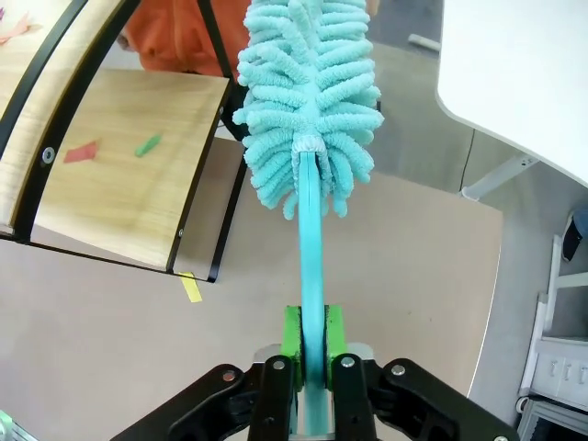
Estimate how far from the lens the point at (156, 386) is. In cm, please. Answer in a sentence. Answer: The camera is separated from the point at (156, 386) by 42.7 centimeters.
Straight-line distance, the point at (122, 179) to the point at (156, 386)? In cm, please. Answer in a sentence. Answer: As the crow flies, the point at (122, 179) to the point at (156, 386) is 30.1 centimeters.
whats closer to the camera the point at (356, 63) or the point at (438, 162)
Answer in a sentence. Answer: The nearer to the camera, of the point at (356, 63) and the point at (438, 162), is the point at (356, 63).
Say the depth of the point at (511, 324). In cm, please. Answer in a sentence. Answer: The distance between the lens and the point at (511, 324) is 113.9 centimeters.
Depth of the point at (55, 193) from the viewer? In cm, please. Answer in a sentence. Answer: Measured from the camera, the point at (55, 193) is 32.4 centimeters away.
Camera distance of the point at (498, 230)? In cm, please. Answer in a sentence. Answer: The point at (498, 230) has a depth from the camera of 41.1 centimeters.
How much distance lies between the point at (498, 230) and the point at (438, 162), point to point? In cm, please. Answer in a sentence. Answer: The distance from the point at (498, 230) to the point at (438, 162) is 94.9 centimeters.
